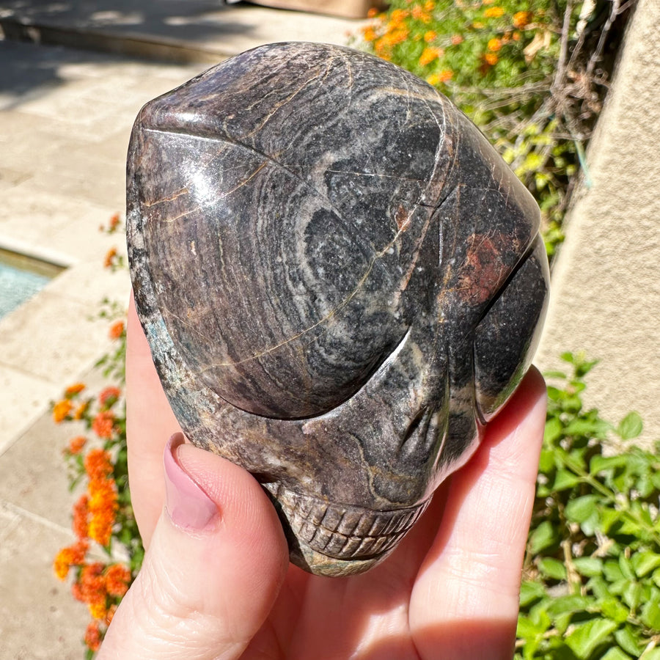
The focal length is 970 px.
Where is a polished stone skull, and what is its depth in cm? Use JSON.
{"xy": [333, 285], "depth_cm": 14.1}
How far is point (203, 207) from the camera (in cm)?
14.5
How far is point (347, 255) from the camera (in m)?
0.141
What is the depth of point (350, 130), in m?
0.144
